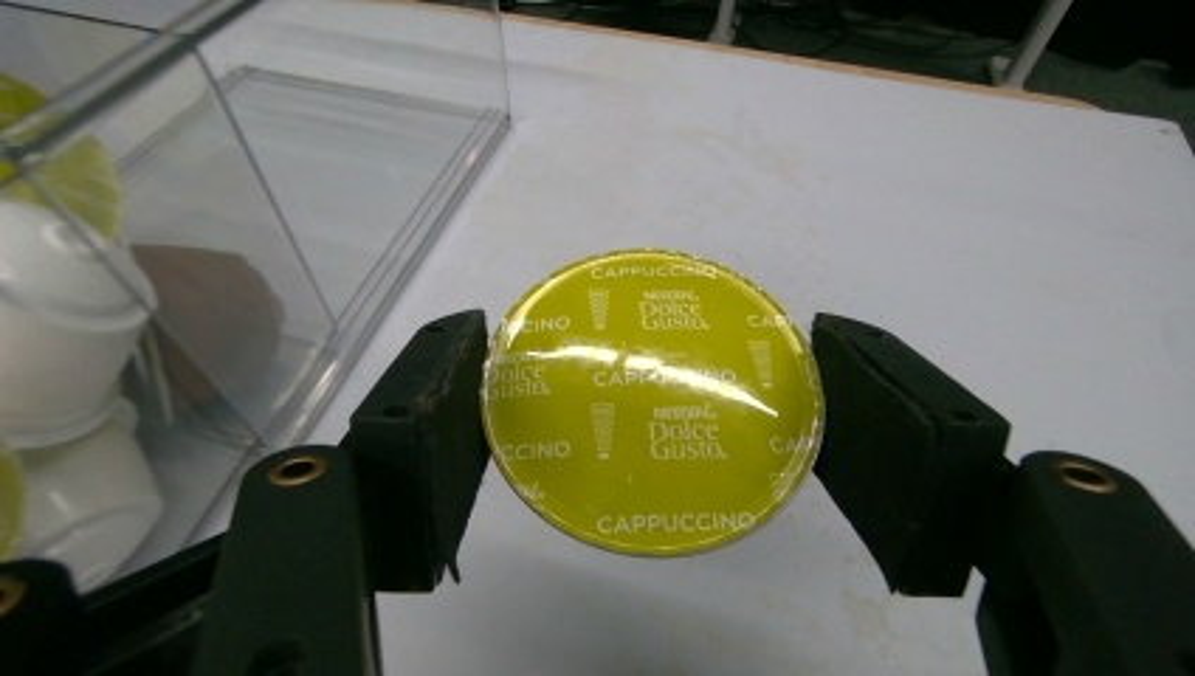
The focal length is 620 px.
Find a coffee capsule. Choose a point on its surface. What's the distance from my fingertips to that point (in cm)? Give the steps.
Where the fingertips would meet: at (644, 373), depth ≈ 11.2 cm
Coffee capsule: at (652, 404), depth ≈ 8.1 cm
Ahead = object depth − fingertip depth = 8.1 − 11.2 = -3.1 cm
Right of the fingertips ≈ -0.1 cm
Down from the fingertips ≈ 0.2 cm
Distance = √(ahead² + right² + down²) = √((-3.1)² + (-0.1)² + 0.2²) = 3.1 cm
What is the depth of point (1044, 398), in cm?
20.3
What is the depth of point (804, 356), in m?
0.09
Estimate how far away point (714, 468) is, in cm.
7.8
